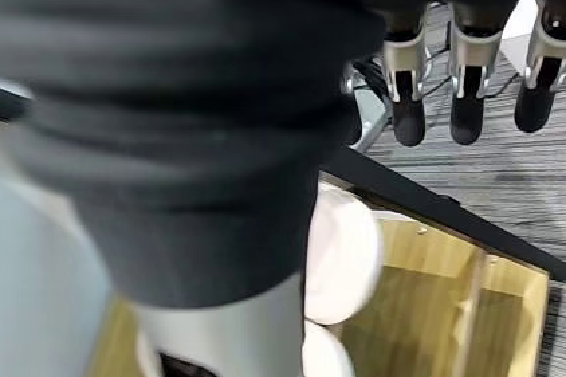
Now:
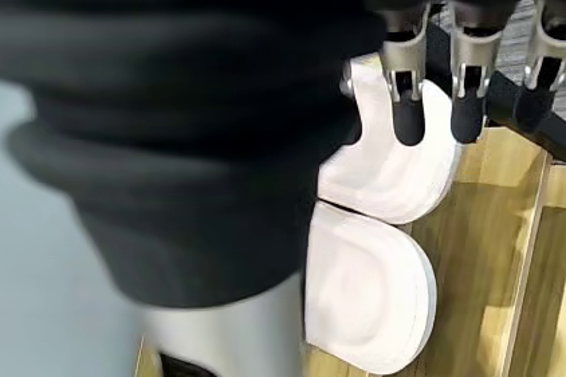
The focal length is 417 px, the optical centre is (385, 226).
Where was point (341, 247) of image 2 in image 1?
hidden
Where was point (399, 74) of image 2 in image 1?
on the gripper
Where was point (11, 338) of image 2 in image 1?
out of view
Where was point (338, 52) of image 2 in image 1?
on the gripper
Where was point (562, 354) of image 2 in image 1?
out of view
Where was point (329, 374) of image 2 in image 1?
out of view
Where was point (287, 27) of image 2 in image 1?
on the gripper
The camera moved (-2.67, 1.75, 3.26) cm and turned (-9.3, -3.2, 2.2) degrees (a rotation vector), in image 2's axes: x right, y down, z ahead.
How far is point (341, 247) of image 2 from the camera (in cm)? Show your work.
In image 1: hidden, so can't triangulate
Depth ~ 28.1 cm
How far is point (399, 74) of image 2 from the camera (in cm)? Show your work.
In image 1: it moves with the camera, so can't triangulate
Depth ~ 13.9 cm
